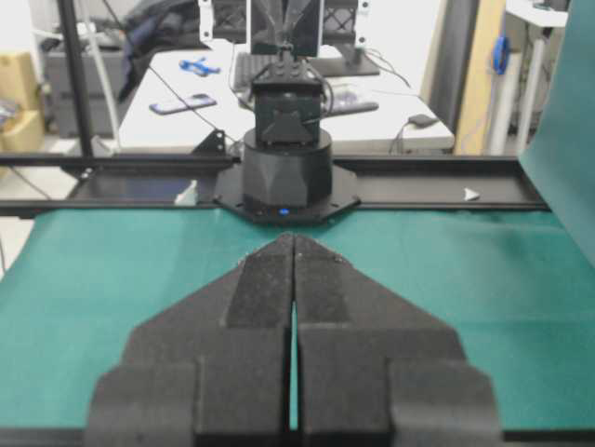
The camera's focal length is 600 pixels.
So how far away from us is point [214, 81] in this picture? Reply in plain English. About 56.8 inches.
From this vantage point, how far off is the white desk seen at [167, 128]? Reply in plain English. Maybe 45.4 inches.
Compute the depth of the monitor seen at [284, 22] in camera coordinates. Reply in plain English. It's about 26.6 inches away.
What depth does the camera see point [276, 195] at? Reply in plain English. It's 31.1 inches away.
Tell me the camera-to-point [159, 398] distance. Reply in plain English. Depth: 3.1 inches.
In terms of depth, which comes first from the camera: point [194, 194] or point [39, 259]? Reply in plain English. Point [39, 259] is closer.
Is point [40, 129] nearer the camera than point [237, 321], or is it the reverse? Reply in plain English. Point [237, 321] sits closer.
